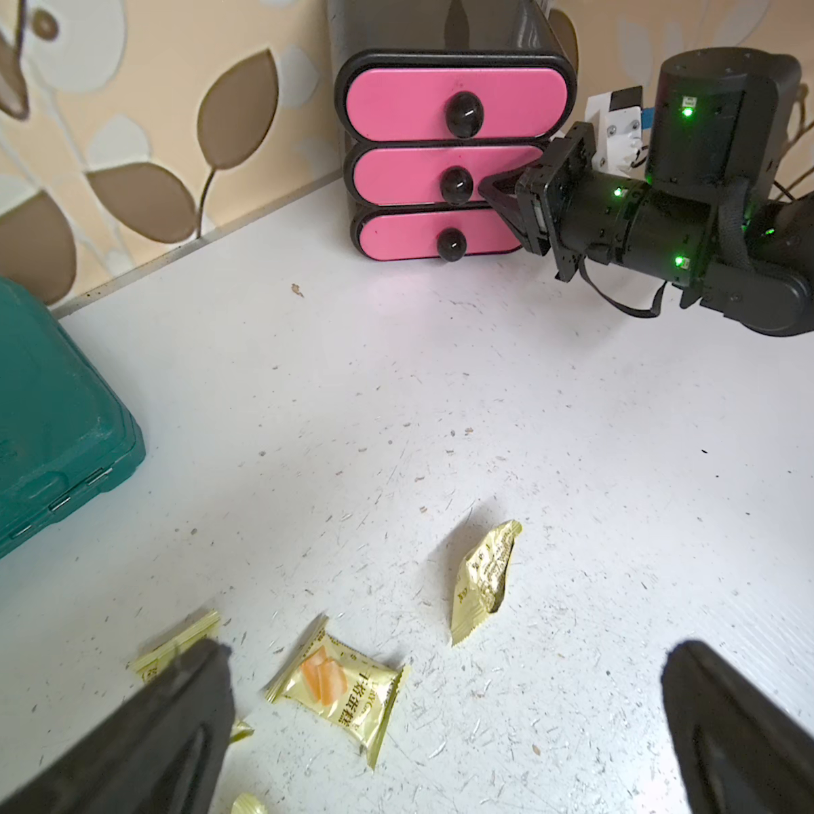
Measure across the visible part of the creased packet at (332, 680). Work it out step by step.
Physical span ≈ 6.9 cm
Edge pixels: (294, 655), (389, 717)
Span in the image = √((389 - 294)² + (717 - 655)²) = 113 px
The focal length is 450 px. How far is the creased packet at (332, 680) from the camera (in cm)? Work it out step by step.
Distance = focal length × physical span / span in the image = 450 × 6.9 / 113 = 27.5 cm
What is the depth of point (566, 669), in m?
0.32
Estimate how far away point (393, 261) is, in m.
0.49
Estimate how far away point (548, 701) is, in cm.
30.5
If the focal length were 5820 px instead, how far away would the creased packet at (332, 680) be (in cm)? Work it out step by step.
Distance = focal length × physical span / span in the image = 5820 × 6.9 / 113 = 355.4 cm
